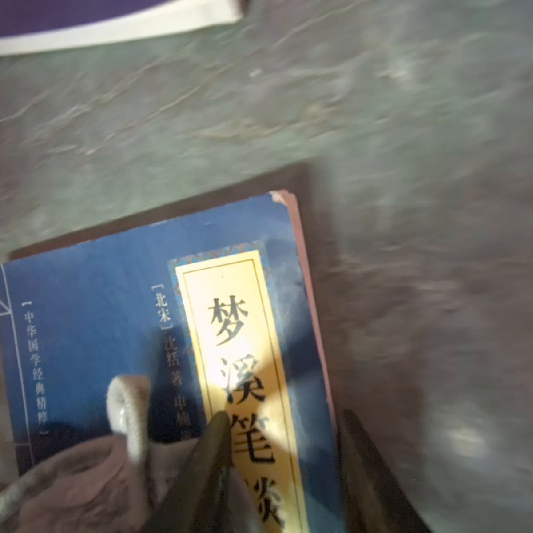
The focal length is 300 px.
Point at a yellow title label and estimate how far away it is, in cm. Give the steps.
Position in the image: (221, 285)
Opposite edges: (204, 407), (287, 389)
Size in pixels = sqrt((287 - 204)^2 + (407 - 389)^2) = 85 px
Actual size ≈ 2.8 cm
Distance = focal length * actual size / size in pixels = 300 * 2.8 / 85 = 9.9 cm
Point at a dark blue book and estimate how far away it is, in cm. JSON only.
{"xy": [179, 300], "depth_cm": 10.0}
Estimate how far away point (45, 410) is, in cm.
11.5
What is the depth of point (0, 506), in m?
0.100
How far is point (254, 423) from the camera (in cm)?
9.3
